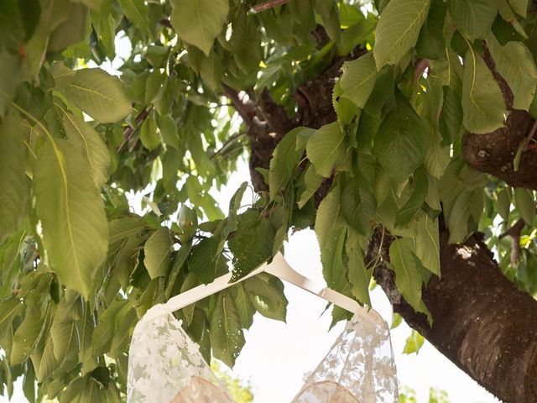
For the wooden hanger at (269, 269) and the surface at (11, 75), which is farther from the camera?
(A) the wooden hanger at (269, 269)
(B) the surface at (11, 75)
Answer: (A)
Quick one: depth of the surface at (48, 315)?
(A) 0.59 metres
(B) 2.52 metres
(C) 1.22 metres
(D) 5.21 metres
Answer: (B)
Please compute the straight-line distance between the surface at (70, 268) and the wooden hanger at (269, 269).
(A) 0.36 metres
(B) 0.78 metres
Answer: (B)
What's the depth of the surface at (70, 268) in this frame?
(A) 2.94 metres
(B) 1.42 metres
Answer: (B)
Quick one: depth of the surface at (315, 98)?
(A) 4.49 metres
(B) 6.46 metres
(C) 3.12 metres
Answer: (C)
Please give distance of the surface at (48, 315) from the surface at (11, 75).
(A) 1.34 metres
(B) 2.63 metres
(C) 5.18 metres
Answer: (A)
